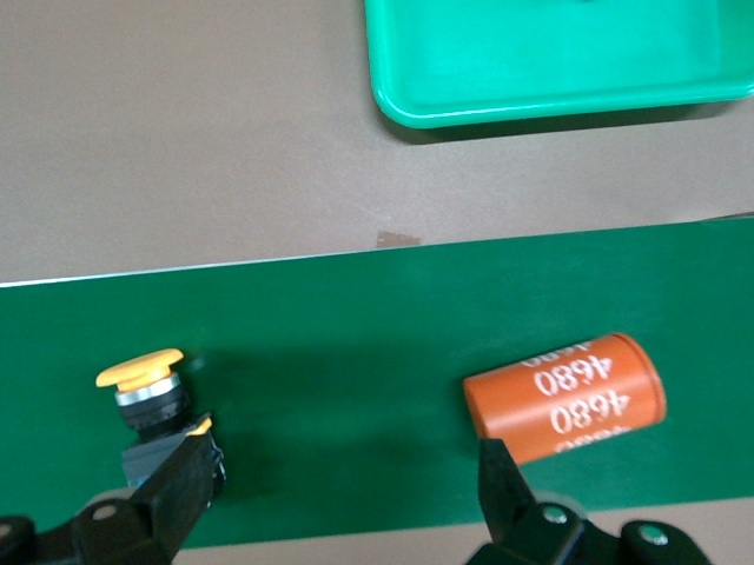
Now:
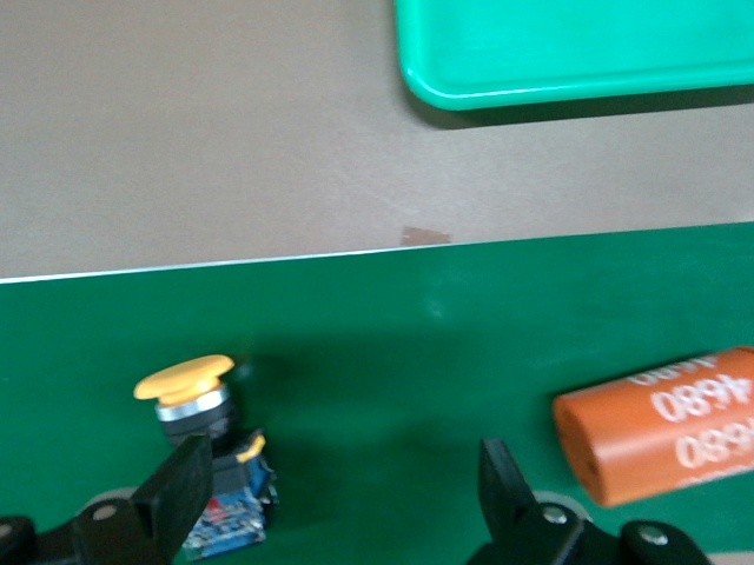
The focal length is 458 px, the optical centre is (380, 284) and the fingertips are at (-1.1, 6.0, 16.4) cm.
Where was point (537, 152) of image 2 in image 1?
[496, 164]
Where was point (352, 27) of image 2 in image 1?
[331, 54]
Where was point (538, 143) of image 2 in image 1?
[497, 156]
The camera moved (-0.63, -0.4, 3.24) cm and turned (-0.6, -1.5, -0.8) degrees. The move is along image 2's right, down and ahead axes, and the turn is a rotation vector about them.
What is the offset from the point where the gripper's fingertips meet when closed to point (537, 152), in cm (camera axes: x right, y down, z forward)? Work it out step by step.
Match in image 1: (496, 164)
Lens distortion: small
Corrected for the turn = (496, 164) rotated by (0.6, 1.5, 0.8) degrees = (511, 160)
Disparity in x = 511 - 537 = -26 px
Pixels from centre = 511 - 380 = 131 px
Depth = (focal length · move right - pixels from centre · move ahead) / disparity = (458 · (-0.63) - 131 · 3.24) / (-26) = (-288.54 - 424.44) / (-26) = -712.98 / (-26) = 27.4 cm
Right of the camera = (x - centre x) · depth / focal length = (537 - 380) · 27.4 / 458 = 9.4 cm
Down from the camera = (y - centre y) · depth / focal length = (152 - 284) · 27.4 / 458 = -7.9 cm
Offset = (right, down, depth) - fingertips = (9.4, -7.9, 27.4) - (-1.1, 6.0, 16.4) = (10.5, -13.9, 11.0) cm
Would closing now pinch that exact spot? no
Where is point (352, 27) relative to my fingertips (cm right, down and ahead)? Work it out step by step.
Match in image 1: (331, 54)
Lens distortion: small
Corrected for the turn = (331, 54) rotated by (0.6, 1.5, 0.8) degrees = (346, 48)
Disparity in y = 48 - 27 = 21 px
Pixels from centre = 48 - 284 = -236 px
Depth = (focal length · move down - pixels from centre · move ahead) / disparity = (458 · (-0.4) - (-236) · 3.24) / 21 = (-183.2 - (-764.64)) / 21 = 581.44 / 21 = 27.7 cm
Right of the camera ≈ -1.7 cm
Down from the camera ≈ -15.7 cm
Offset = (right, down, depth) - fingertips = (-1.7, -15.7, 27.7) - (-1.1, 6.0, 16.4) = (-0.6, -21.7, 11.3) cm
Would closing now pinch that exact spot? no
